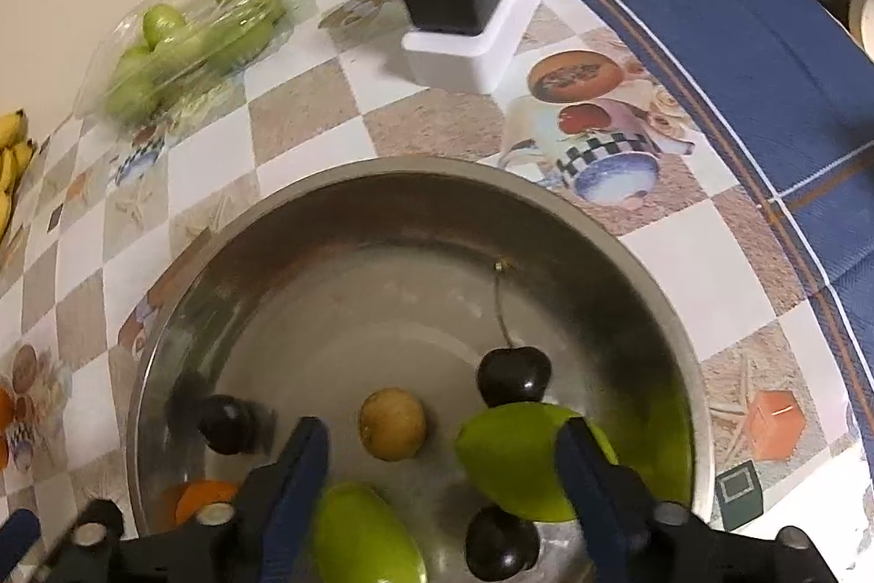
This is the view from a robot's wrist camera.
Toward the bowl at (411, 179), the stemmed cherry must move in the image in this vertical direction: up.
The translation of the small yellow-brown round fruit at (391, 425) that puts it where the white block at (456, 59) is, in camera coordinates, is 2.5 centimetres right, 16.3 centimetres up and 4.3 centimetres forward.
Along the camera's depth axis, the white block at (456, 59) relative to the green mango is farther.
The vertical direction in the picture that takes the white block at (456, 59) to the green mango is down.
